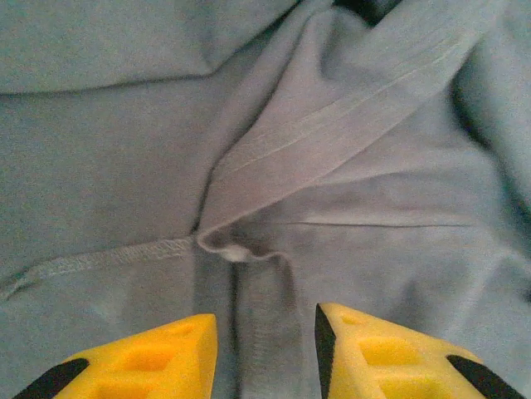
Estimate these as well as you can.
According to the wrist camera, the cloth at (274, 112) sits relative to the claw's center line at 1.8 inches up.
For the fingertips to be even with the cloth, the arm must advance 2.8 inches.
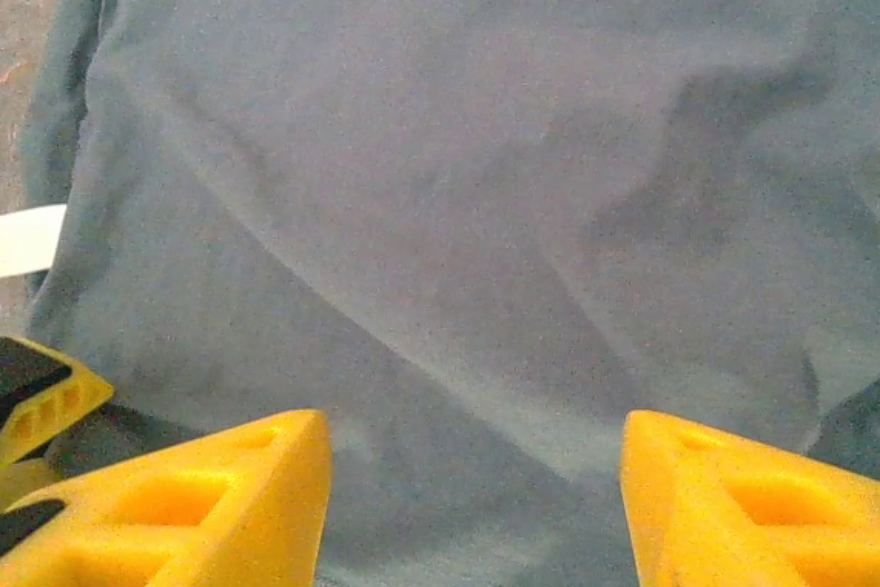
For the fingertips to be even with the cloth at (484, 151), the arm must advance 5.0 inches.
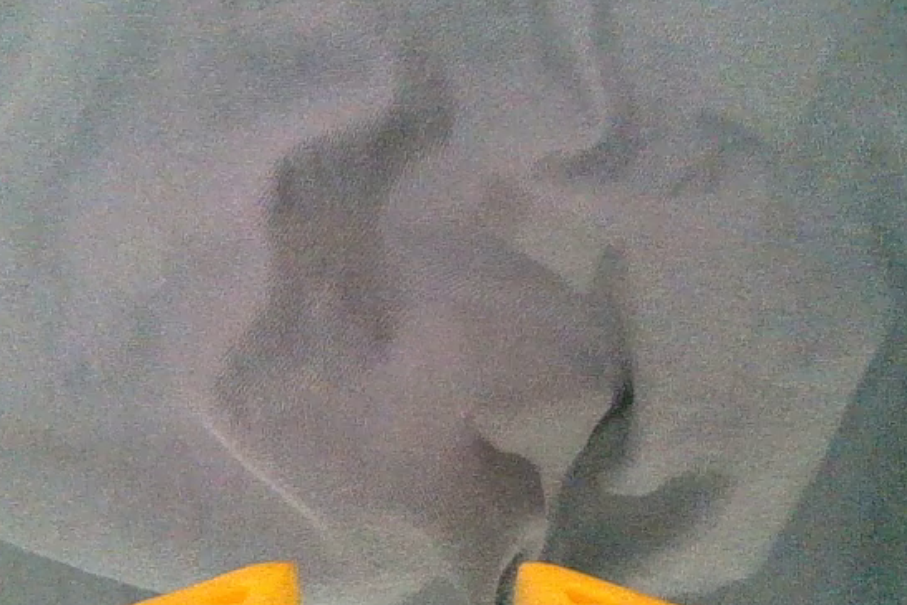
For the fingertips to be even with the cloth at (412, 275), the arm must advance 3.1 inches.
